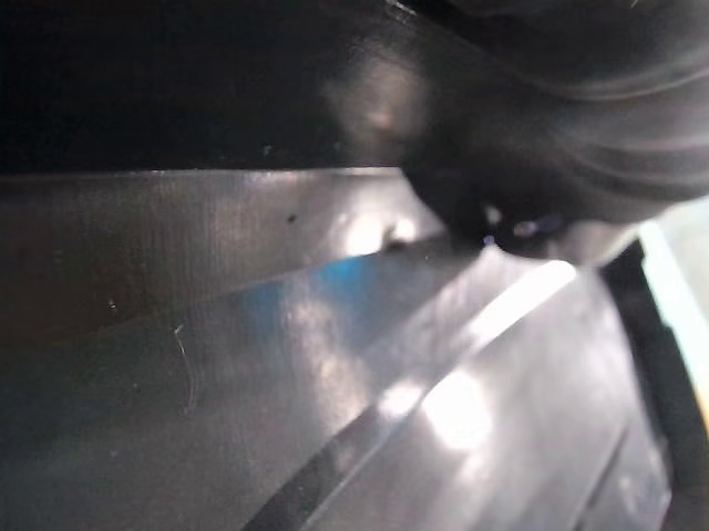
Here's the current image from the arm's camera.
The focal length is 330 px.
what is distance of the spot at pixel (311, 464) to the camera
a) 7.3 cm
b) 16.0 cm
a) 7.3 cm
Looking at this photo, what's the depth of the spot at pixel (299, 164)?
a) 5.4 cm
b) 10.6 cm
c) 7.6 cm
c) 7.6 cm
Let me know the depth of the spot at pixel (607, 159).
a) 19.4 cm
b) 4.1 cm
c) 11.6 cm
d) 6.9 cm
d) 6.9 cm
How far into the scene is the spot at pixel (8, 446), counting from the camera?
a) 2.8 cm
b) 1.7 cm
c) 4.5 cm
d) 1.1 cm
c) 4.5 cm
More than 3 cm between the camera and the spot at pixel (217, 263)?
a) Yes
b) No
a) Yes
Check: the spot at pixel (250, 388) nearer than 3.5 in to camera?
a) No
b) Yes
b) Yes
